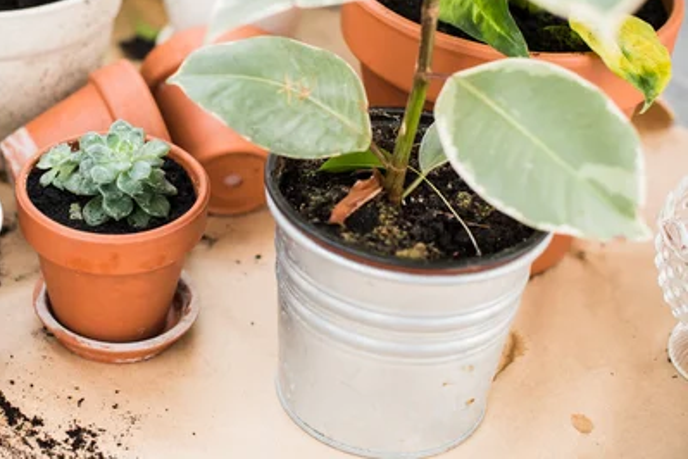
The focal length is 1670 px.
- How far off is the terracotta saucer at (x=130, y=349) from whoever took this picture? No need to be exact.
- 101 cm
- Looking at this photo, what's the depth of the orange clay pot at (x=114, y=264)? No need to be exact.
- 98 cm
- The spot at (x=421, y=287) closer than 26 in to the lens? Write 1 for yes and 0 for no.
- 0
